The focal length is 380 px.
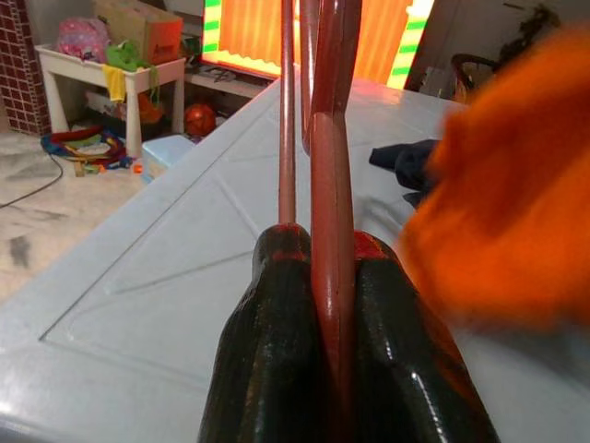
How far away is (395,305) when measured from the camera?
0.200ft

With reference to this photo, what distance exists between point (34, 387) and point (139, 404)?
0.131ft

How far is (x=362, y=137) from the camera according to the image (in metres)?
0.48

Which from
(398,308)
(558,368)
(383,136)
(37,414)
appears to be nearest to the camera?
(398,308)

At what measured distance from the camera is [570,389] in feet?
0.65

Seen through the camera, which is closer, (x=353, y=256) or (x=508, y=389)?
(x=353, y=256)

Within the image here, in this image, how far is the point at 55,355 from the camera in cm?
15.5

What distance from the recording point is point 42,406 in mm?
138

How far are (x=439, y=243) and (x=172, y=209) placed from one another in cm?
17.7

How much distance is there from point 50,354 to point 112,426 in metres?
0.04

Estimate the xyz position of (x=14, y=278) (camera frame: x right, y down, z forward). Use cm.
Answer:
(-84.1, 16.8, 109.8)

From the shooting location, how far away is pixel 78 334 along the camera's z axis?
0.544 feet

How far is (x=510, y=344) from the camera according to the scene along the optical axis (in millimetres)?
213

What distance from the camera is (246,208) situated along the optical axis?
0.928 ft

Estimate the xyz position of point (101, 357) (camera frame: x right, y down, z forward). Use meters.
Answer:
(-0.084, 0.058, 0.159)

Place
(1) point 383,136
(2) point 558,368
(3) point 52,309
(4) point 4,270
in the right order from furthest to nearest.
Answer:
(4) point 4,270 > (1) point 383,136 > (2) point 558,368 > (3) point 52,309

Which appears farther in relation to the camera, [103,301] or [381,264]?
[103,301]

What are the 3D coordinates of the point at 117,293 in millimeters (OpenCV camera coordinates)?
(-92, 37, 189)

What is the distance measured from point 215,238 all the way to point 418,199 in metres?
0.17

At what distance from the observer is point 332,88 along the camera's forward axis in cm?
8.8

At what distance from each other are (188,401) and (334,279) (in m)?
0.12

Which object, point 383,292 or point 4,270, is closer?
point 383,292

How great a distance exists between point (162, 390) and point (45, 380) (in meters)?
0.04
